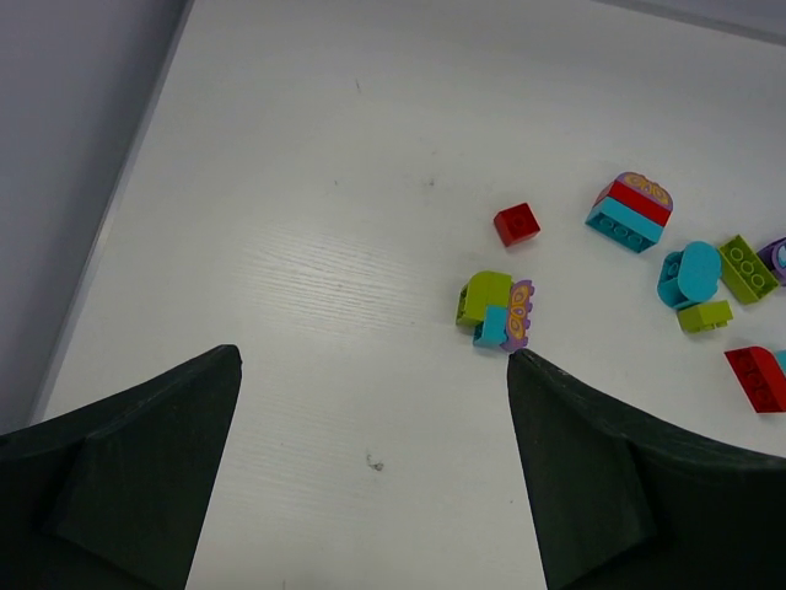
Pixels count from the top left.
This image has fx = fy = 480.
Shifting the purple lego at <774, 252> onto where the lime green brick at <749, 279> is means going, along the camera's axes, 21mm to the left, 26mm down and 3mm forward.
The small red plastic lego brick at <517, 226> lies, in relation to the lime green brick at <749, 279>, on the left side of it in the image.
